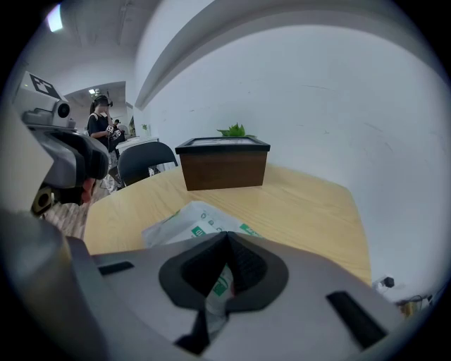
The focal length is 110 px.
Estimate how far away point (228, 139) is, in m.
0.328
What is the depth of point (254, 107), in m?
0.392
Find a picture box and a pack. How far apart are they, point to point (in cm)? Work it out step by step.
Picture box: at (223, 164), depth ≈ 24.2 cm
Pack: at (191, 222), depth ≈ 13.6 cm
Difference in the image plane ≈ 10.2 cm
Depth difference = 24.2 - 13.6 = 10.6 cm
Distance = sqrt(difference in the image plane^2 + depth difference^2) = sqrt(10.2^2 + 10.6^2) = 14.7 cm
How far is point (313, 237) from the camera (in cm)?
13.9
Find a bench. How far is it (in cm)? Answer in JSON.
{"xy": [303, 205], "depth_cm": 20.9}
